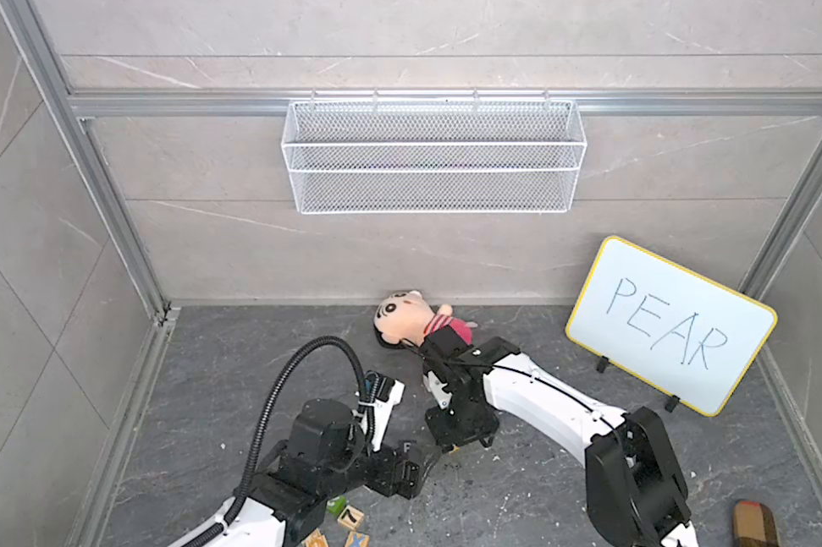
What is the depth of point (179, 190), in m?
1.070
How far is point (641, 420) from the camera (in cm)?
64.2
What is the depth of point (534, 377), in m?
0.731
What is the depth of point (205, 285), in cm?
123.4
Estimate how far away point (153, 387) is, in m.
1.117
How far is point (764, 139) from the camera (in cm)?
100.6
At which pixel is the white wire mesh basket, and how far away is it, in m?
(527, 169), 0.897 m
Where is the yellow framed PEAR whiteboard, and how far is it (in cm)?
(699, 341), 101.9 cm
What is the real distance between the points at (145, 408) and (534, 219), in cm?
77.3
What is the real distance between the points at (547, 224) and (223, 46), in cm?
60.2
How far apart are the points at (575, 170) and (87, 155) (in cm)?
76.1
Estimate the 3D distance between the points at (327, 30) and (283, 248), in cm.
41.3
